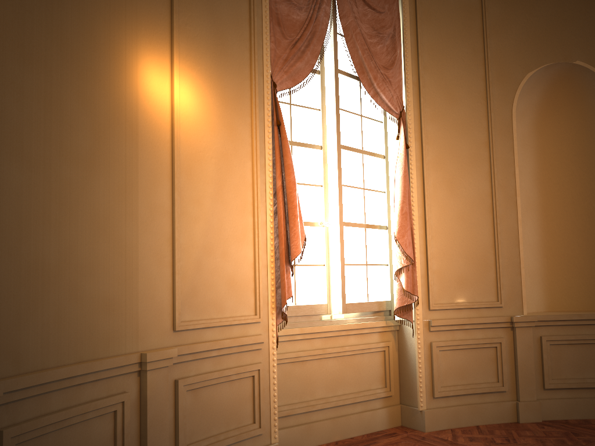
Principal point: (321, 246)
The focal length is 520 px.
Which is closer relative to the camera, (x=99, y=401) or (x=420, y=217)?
(x=99, y=401)

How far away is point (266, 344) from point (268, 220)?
0.83m

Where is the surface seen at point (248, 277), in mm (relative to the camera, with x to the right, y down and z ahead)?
(-471, 197, 3332)

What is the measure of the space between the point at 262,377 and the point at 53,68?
6.89 ft

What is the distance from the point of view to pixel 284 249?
3.47m

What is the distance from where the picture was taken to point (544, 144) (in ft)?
16.5

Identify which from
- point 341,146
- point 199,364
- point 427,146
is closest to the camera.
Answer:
point 199,364

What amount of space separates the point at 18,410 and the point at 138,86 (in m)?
1.65

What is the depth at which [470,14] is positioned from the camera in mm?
4609

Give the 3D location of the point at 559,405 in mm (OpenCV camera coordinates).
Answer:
(2024, 1347, 4383)

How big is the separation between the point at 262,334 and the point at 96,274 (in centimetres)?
128

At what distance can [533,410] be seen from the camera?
4325mm

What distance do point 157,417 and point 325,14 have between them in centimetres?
313

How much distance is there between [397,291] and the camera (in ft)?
13.8

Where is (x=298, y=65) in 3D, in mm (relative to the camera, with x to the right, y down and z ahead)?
(-163, -1321, 3750)

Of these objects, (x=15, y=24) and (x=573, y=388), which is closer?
(x=15, y=24)

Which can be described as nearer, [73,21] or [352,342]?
[73,21]

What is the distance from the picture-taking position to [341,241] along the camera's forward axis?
4.02m

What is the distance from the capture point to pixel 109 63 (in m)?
2.54

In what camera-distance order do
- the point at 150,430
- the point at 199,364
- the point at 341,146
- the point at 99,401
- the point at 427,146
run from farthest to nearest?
the point at 427,146 > the point at 341,146 > the point at 199,364 > the point at 150,430 > the point at 99,401

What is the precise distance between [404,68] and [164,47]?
2209 mm

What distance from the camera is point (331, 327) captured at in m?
4.00

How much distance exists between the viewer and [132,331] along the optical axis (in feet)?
8.44
